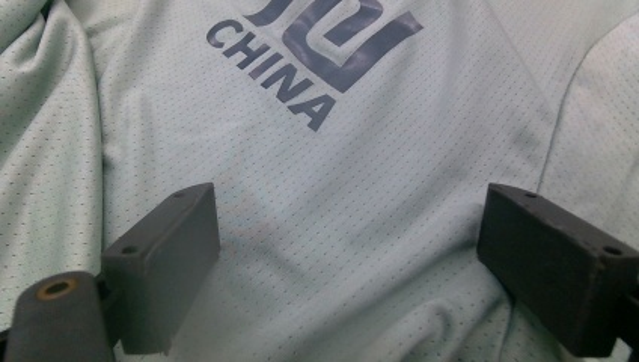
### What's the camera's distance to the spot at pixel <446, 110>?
13.8 cm

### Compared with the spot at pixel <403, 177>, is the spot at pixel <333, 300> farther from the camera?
nope

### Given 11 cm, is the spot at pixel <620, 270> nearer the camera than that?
yep

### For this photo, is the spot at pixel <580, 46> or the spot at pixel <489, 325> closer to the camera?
the spot at pixel <489, 325>

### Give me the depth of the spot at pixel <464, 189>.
11.5 cm

